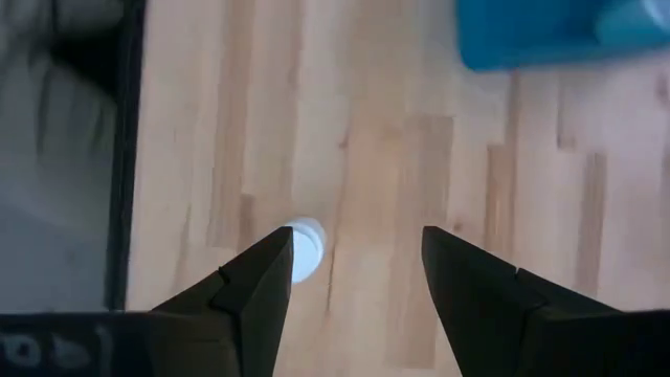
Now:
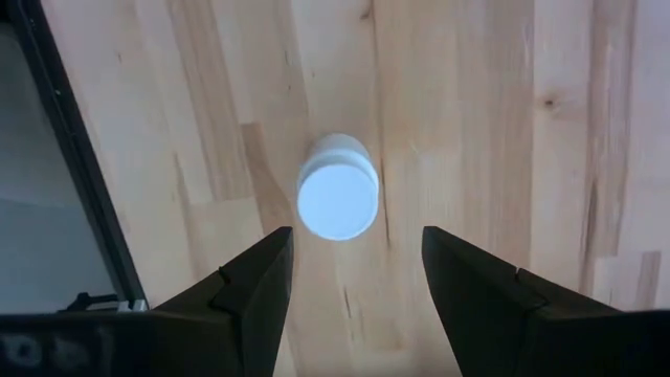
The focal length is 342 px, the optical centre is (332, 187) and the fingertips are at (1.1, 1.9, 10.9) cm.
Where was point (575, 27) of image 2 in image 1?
[476, 184]
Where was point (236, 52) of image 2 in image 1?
[252, 149]
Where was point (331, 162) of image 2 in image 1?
[299, 231]
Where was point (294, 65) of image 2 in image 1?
[288, 168]
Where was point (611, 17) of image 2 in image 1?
[499, 183]
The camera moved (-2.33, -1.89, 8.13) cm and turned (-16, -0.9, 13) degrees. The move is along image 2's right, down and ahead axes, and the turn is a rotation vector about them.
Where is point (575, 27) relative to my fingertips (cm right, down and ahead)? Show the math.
Same point in image 1: (476, 184)
Lens distortion: small
Corrected for the turn = (476, 184) rotated by (16, 0.9, -13) degrees = (475, 50)
Disparity in x = 475 − 575 = -100 px
Pixels from centre = 475 − 332 = 143 px
Depth = (focal length × move right − pixels from centre × move ahead) ÷ disparity = (342 × (-2.33) − 143 × 8.13) ÷ (-100) = (-796.86 − 1162.59) ÷ (-100) = -1959.45 ÷ (-100) = 19.6 cm
Right of the camera ≈ 14.2 cm
Down from the camera ≈ -9.3 cm
From the fingertips = (right, down, depth) − fingertips = (14.2, -9.3, 19.6) − (1.1, 1.9, 10.9) = (13.1, -11.2, 8.7) cm
Would closing now pinch that exact spot? no
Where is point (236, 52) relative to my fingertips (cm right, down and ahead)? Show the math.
Same point in image 1: (252, 149)
Lens distortion: small
Corrected for the turn = (252, 149) rotated by (16, 0.9, -13) degrees = (234, 68)
Disparity in y = 68 − 52 = 16 px
Pixels from centre = 68 − 187 = -119 px
Depth = (focal length × move down − pixels from centre × move ahead) ÷ disparity = (342 × (-1.89) − (-119) × 8.13) ÷ 16 = (-646.38 − (-967.47)) ÷ 16 = 321.09 ÷ 16 = 20.1 cm
Right of the camera = (x − centre x) × depth ÷ focal length = (236 − 332) × 20.1 ÷ 342 = -5.6 cm
Down from the camera = (y − centre y) × depth ÷ focal length = (52 − 187) × 20.1 ÷ 342 = -7.9 cm
From the fingertips = (right, down, depth) − fingertips = (-5.6, -7.9, 20.1) − (1.1, 1.9, 10.9) = (-6.7, -9.8, 9.2) cm
Would closing now pinch that exact spot? no
